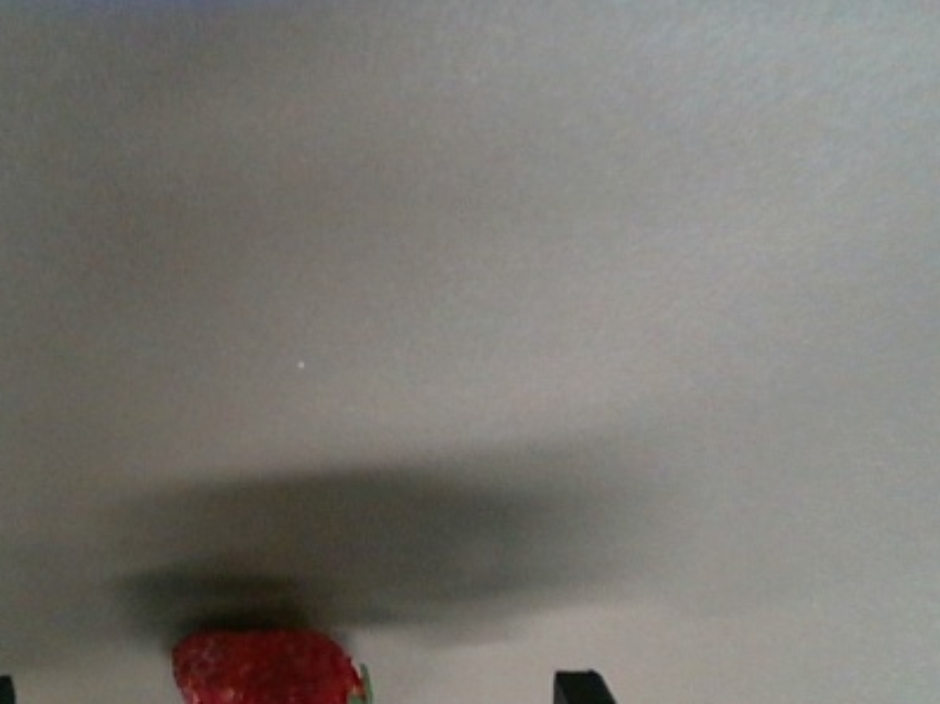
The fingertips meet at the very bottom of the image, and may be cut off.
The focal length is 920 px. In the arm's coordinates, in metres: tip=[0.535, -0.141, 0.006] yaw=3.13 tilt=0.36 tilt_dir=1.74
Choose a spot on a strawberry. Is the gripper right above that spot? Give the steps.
Strawberry: at (276, 698)
Going straight down, the gripper lands at: (287, 690)
Error right in the picture ~ -0.002 m
Error up in the picture ~ 0.004 m
Picture right, in the arm's axes = (cos(yaw), sin(yaw)) = (cos(3.13), sin(3.13)) = (-1.000, 0.012)
Picture up, in the arm's axes = (-sin(yaw), cos(yaw)) = (-0.012, -1.000)
Move = error right * picture right + error up * picture up = -0.002 * (-1.000, 0.012) + 0.004 * (-0.012, -1.000) = (0.002, -0.004) m
Goal = tip + move = (0.535, -0.141) + (0.002, -0.004) = (0.537, -0.145) m
Distance to move = sqrt(0.002**2 + (-0.004)**2) = 0.004 m
Lined up (within 0.02 m)? 0.004 < 0.02, so yes
